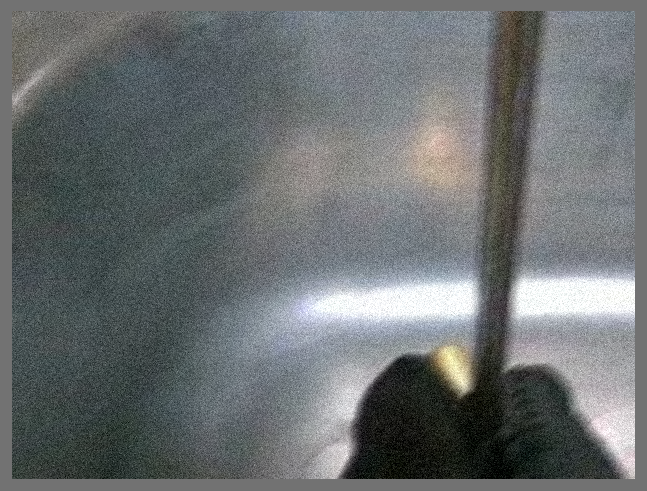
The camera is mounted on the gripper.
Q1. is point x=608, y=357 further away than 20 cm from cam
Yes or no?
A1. yes

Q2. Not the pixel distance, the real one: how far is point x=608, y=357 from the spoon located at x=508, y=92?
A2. roughly 36.8 cm

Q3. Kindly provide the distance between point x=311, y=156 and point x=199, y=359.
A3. Straight line: 10.3 cm.

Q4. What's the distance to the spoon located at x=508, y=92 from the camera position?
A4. About 7.3 cm.

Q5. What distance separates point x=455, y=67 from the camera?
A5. It's roughly 37.0 cm from the lens.

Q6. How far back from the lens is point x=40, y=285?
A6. The depth is 28.3 cm.

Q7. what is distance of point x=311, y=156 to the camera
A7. Close to 38.6 cm.

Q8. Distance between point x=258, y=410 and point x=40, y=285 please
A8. Just about 13.9 cm.

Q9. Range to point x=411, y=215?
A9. Its depth is about 40.8 cm.

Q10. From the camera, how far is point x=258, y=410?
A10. It's roughly 39.1 cm from the lens.

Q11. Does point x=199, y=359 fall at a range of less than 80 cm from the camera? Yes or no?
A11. yes

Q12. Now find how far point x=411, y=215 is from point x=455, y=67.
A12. The distance is about 7.4 cm.

